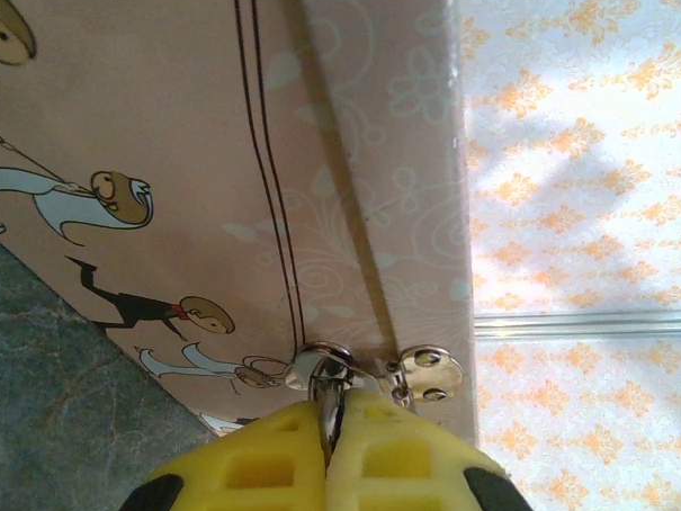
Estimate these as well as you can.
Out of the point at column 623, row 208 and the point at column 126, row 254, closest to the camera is the point at column 126, row 254.
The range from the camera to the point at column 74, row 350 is 97 millimetres.
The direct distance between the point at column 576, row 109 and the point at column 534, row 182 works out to 110 millimetres.
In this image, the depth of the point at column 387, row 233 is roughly 63 millimetres.
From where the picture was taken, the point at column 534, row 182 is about 563 millimetres away.
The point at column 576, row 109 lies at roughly 473 millimetres from the camera.
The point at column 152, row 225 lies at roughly 71 millimetres from the camera.
